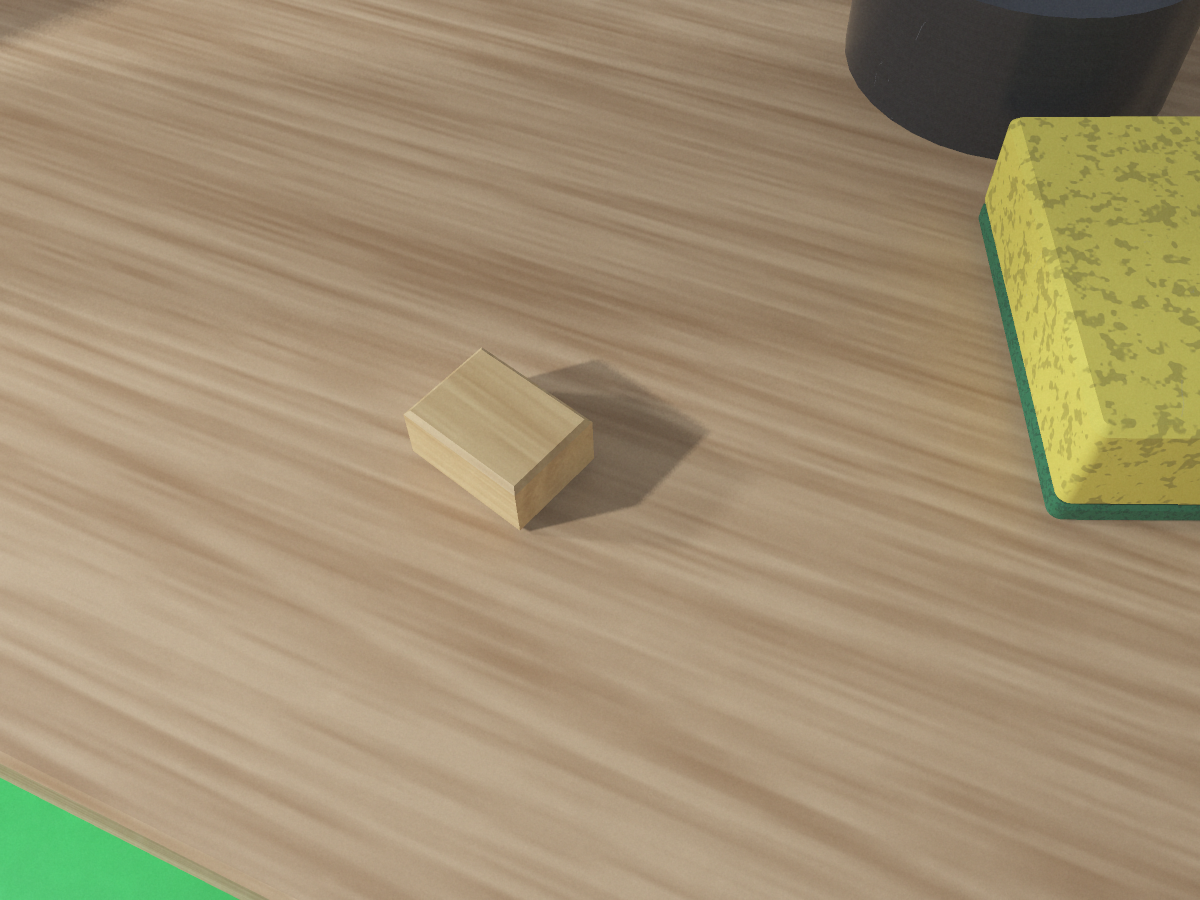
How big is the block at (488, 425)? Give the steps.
Physical size ≈ 3.8 cm
Opposite edges: (436, 386), (566, 484)
Apparent size = √((566 − 436)² + (484 − 386)²) = 163 px
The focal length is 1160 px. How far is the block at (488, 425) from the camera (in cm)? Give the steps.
Depth = focal length × physical size ÷ apparent size = 1160 × 3.8 ÷ 163 = 27.0 cm
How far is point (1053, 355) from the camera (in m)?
0.265
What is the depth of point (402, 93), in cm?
36.3
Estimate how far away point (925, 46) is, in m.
0.324
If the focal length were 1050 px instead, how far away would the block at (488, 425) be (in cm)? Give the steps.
Depth = focal length × physical size ÷ apparent size = 1050 × 3.8 ÷ 163 = 24.5 cm
